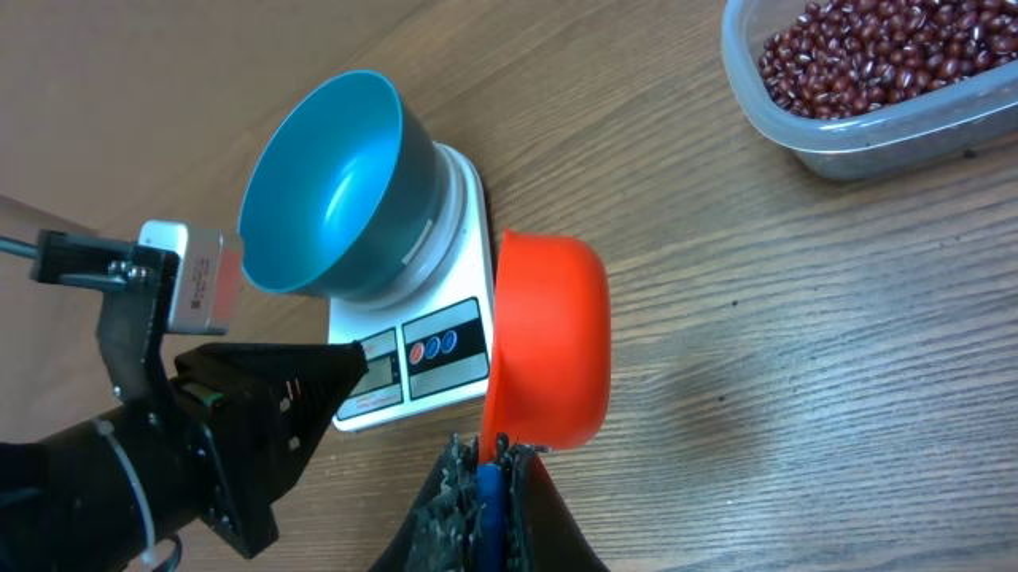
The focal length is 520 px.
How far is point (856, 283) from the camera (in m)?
0.248
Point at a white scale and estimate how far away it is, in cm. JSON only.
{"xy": [422, 326], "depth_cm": 36.5}
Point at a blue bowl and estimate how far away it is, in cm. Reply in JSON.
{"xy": [341, 199], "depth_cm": 42.8}
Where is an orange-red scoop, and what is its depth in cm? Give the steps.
Pixel: (549, 382)
Edges: (541, 443), (562, 238)
Size in pixels = sqrt((562 - 541)**2 + (443 - 238)**2) = 206 px
Actual size ~ 5.3 cm
Distance from the camera = focal length * actual size / size in pixels = 520 * 5.3 / 206 = 13.4 cm
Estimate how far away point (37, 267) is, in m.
0.186
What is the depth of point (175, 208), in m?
0.749
